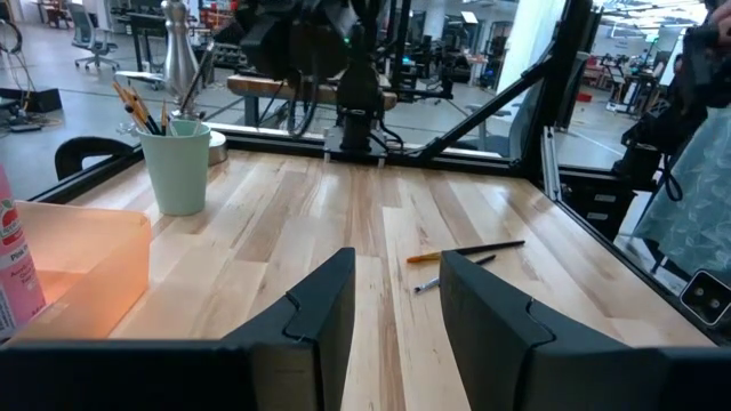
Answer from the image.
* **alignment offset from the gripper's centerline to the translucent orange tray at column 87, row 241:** 0.274 m left / 0.089 m down.
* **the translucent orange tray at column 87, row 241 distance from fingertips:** 0.360 m.
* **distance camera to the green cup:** 0.434 m.
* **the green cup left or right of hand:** Left.
